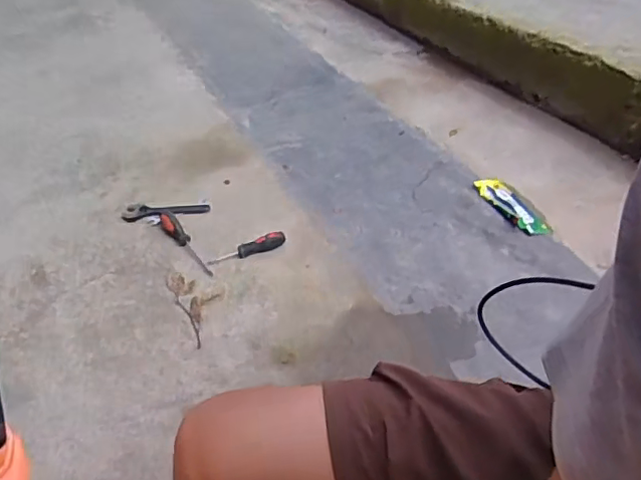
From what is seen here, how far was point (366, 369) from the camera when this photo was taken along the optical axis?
3.474 ft

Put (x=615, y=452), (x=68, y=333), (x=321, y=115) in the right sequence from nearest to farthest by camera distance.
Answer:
(x=615, y=452)
(x=68, y=333)
(x=321, y=115)

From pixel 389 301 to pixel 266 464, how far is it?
0.729 m

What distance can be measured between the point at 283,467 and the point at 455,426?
0.139 m

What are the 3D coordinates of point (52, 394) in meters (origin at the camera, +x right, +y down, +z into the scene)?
(-0.465, 0.268, 0.999)

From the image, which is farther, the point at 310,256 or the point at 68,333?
the point at 310,256

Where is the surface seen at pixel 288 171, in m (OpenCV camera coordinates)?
(-0.083, -0.181, 1.516)

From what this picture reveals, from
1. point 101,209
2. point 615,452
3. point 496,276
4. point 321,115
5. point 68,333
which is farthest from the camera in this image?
point 321,115

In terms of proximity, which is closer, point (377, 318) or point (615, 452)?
point (615, 452)

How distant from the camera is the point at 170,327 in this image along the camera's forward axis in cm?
111.2

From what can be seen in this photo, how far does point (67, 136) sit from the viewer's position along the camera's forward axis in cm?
165.3

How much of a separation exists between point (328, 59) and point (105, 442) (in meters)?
1.479

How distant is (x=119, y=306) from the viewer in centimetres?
114.3

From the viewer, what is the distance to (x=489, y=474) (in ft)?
1.399

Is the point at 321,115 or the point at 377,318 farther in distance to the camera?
the point at 321,115

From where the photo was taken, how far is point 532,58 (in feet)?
5.469

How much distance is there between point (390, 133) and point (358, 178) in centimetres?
24.9

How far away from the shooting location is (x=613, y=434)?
25.4 centimetres

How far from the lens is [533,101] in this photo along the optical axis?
1.701m

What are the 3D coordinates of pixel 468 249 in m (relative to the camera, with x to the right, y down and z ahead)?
(0.329, 0.021, 1.276)

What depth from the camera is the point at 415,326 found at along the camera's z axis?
1110mm

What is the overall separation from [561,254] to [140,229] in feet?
3.061

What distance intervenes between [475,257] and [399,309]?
9.39 inches
